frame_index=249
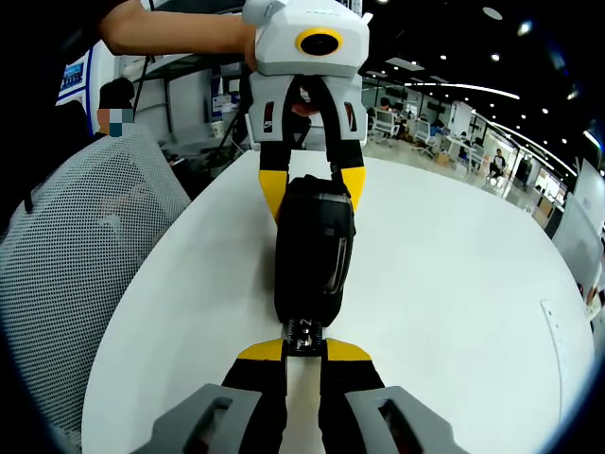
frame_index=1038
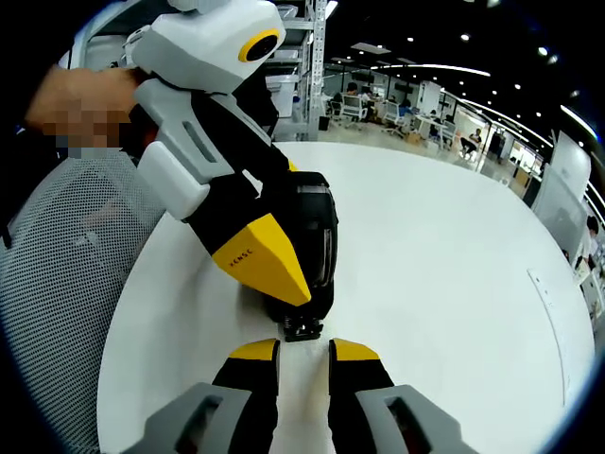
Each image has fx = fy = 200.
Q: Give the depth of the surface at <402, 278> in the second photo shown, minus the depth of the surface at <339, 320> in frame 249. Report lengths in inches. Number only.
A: 1.2
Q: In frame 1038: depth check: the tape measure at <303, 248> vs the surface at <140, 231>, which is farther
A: surface at <140, 231>
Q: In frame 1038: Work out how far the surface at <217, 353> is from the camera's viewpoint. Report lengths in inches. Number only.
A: 4.6
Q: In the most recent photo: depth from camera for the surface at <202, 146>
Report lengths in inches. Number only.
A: 2.9
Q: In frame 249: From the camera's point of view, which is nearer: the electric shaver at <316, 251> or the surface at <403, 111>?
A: electric shaver at <316, 251>
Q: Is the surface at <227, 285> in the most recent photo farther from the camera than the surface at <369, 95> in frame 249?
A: nope
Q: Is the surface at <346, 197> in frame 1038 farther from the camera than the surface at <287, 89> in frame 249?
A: yep
